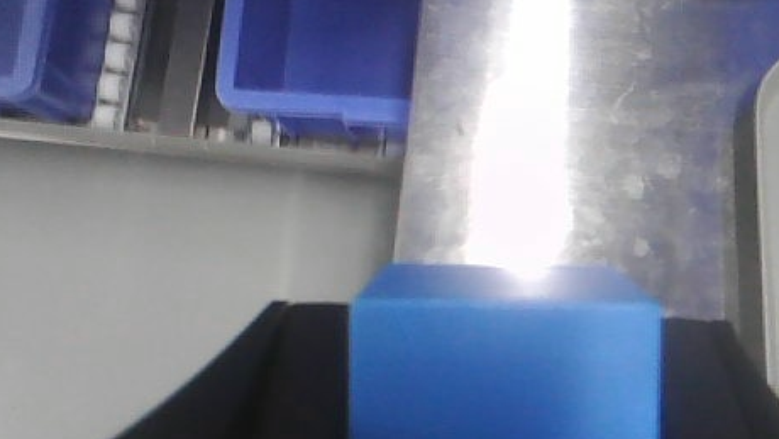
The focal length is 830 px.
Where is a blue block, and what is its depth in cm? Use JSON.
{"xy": [505, 392], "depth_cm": 9.1}
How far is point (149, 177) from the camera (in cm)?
103.0
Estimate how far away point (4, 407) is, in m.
0.96
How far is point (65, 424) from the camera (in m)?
0.96
